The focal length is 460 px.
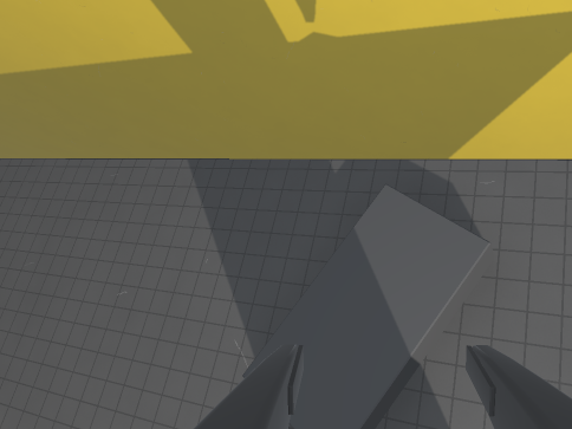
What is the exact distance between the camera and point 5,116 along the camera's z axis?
1075 millimetres

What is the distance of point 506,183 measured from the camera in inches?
10.33

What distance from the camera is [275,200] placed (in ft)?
1.09

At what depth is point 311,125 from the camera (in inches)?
30.91

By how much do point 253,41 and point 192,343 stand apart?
0.44m

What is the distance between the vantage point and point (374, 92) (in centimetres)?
65.5

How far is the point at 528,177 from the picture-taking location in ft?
0.84

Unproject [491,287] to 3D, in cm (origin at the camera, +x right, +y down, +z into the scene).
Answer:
(11.3, 4.0, 24.4)

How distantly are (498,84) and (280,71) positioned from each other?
0.30 m

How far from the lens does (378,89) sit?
2.115 feet

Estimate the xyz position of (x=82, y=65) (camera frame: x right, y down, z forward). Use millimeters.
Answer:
(-322, -239, 793)

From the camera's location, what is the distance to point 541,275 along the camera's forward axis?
234mm

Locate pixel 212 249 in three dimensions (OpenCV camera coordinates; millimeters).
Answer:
(-51, 25, 340)

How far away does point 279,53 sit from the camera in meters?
0.63
